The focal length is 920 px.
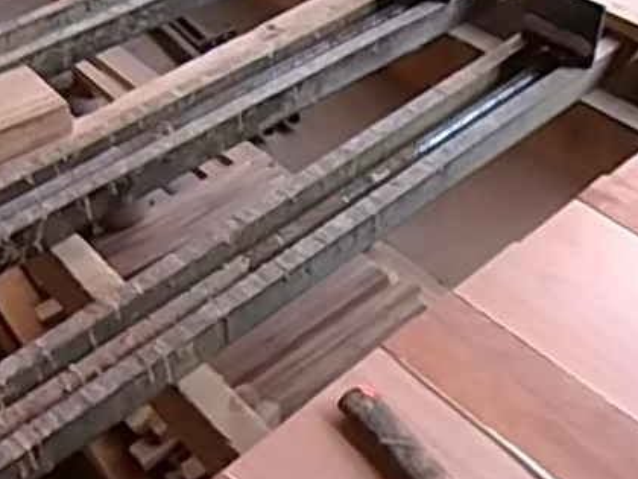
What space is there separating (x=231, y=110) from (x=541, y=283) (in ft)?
1.503

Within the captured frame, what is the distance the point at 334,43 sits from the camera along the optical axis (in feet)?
3.953

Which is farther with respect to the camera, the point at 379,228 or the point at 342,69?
the point at 342,69

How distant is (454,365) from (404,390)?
0.163 feet

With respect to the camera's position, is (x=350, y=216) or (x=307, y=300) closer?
(x=350, y=216)

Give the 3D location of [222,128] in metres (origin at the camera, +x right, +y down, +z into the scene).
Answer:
(-0.118, -0.136, 1.116)

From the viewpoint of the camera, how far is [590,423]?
74.7 cm

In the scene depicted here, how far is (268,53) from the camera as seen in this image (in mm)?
1211

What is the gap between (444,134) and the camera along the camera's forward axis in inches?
42.64

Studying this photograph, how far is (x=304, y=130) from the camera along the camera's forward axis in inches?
88.64

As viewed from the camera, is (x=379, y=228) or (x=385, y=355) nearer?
(x=385, y=355)

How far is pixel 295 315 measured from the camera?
149.6 centimetres

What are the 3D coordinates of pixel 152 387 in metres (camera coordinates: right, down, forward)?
(-0.159, 0.139, 0.872)

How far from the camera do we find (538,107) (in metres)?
1.112

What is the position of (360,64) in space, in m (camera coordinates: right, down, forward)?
(0.054, -0.231, 1.218)

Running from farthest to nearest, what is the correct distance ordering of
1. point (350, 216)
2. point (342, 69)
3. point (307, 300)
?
point (307, 300)
point (342, 69)
point (350, 216)

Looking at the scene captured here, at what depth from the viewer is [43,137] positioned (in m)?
1.160

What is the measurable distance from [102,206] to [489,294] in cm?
46.8

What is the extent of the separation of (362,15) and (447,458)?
698mm

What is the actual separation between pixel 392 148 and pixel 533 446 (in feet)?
1.454

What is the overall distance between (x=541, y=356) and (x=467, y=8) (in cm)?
64.9

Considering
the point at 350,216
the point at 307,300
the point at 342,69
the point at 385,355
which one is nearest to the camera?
the point at 385,355

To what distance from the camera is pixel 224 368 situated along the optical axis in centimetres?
142.5
